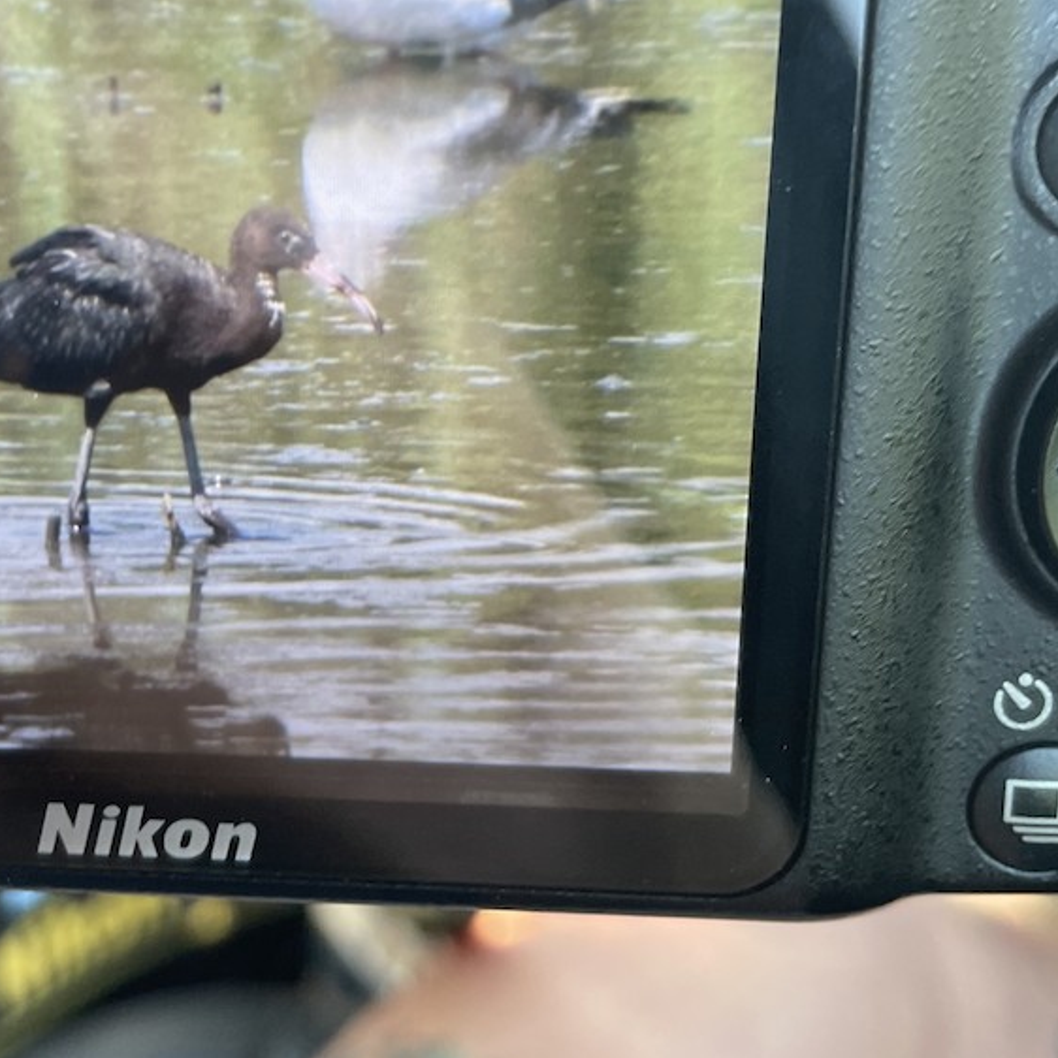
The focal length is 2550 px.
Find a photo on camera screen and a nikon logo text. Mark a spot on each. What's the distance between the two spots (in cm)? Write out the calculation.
Photo on camera screen: pixel (151, 130), depth ≈ 12.9 cm
Nikon logo text: pixel (142, 834), depth ≈ 13.7 cm
Offset across the image ≈ 3.7 cm
Depth offset = 13.7 − 12.9 = 0.8 cm
Total distance = √(offset across the image² + depth offset²) = √(3.7² + 0.8²) = 3.8 cm
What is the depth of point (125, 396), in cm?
13.2
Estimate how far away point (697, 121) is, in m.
0.126
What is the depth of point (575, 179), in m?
0.127
